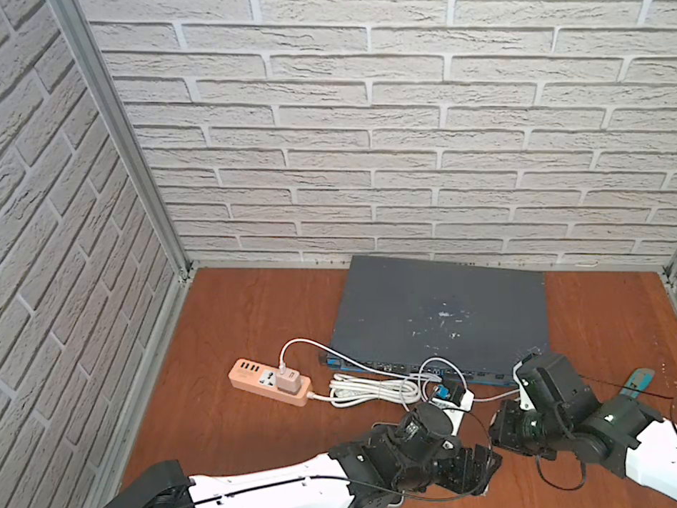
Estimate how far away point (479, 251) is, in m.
1.239
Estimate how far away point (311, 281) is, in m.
1.206
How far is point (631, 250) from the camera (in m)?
1.240
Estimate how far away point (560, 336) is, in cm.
111.3
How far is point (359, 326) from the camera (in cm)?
107.1
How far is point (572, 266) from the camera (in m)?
1.275
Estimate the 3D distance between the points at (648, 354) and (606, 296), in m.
0.172
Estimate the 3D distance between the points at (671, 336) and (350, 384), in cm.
69.8
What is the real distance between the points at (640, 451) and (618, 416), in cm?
5.0
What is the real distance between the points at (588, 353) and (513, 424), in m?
0.432
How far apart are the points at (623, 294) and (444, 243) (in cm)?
42.9
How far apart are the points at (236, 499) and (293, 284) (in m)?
0.768
